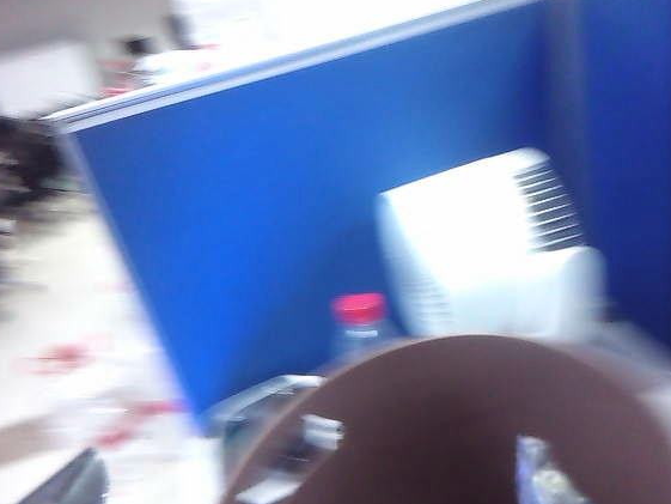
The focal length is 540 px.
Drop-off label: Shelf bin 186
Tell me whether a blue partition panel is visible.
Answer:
Yes, it is.
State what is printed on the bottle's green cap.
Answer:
The cap is red, not green.
How far do you reckon point (268, 274) is from the red-capped bottle located at (360, 322)? Tell me briefly.
Answer:
Roughly 8.3in in a straight line.
Quick one: point (197, 275) or point (653, 252), which is farther out from the camera? Tell me briefly.
Answer:
It would be point (197, 275).
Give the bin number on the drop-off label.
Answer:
Bin 186
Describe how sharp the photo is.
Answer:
Blurry, with motion blur.
Tell me which of point (194, 341) and the red-capped bottle located at (360, 322) sits nearer to the lens. Tell me briefly.
Answer:
The red-capped bottle located at (360, 322) is in front.
Work out how far point (653, 252) is from point (197, 275). Tell me briefly.
Answer:
About 21.3in.
